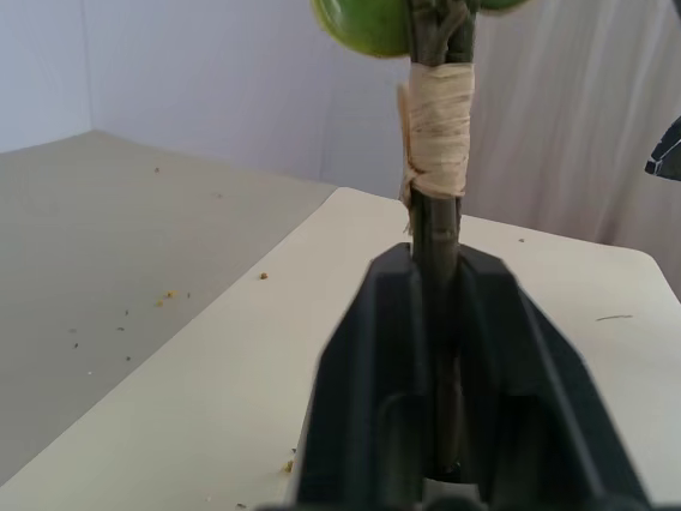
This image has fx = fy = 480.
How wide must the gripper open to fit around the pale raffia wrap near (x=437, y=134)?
1.2 cm.
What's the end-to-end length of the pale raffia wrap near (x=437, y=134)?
2.3 cm.
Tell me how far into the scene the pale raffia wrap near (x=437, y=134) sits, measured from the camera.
8.4 cm.
